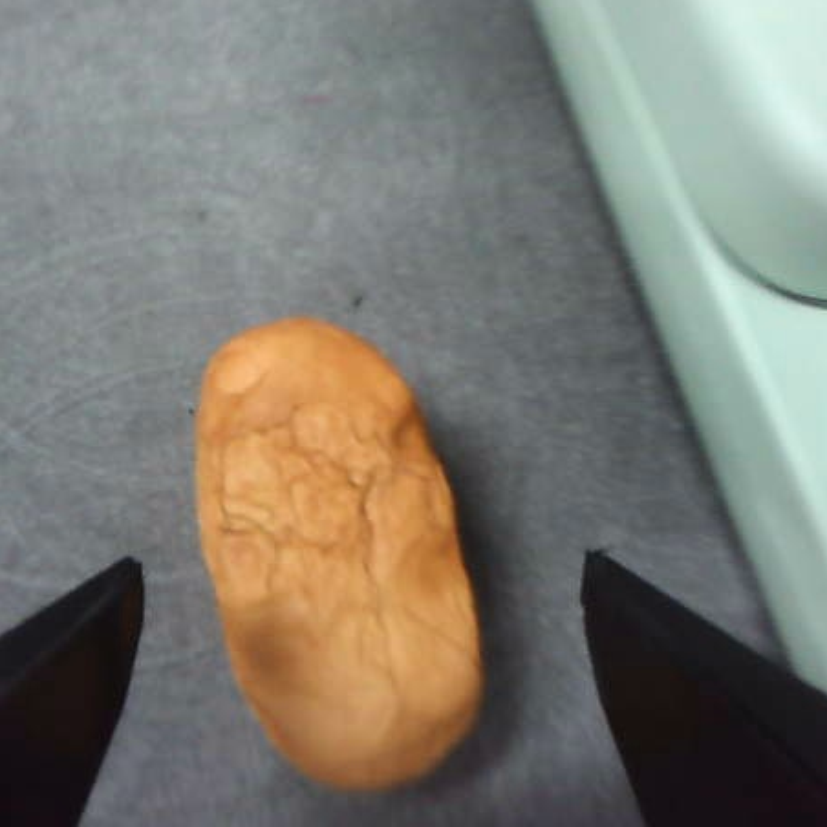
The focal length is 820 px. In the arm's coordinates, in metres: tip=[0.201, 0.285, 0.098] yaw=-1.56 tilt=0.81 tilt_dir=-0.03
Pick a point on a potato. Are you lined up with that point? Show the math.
Potato: at (333, 542)
Going straight down, the gripper lands at: (360, 613)
Offset right in the image ≈ -0.005 m
Offset up in the image ≈ 0.012 m
Image right, in the arm's axes = (cos(yaw), sin(yaw)) = (cos(-1.56), sin(-1.56)) = (0.011, -1.000)
Image up, in the arm's axes = (-sin(yaw), cos(yaw)) = (1.000, 0.011)
Move = offset right × image right + offset up × image up = -0.005 × (0.011, -1.000) + 0.012 × (1.000, 0.011) = (0.012, 0.005) m
Goal = tip + move = (0.201, 0.285) + (0.012, 0.005) = (0.213, 0.290) m
Distance to move = √(0.012² + 0.005²) = 0.013 m
Lined up (within 0.02 m)? 0.013 < 0.02, so yes
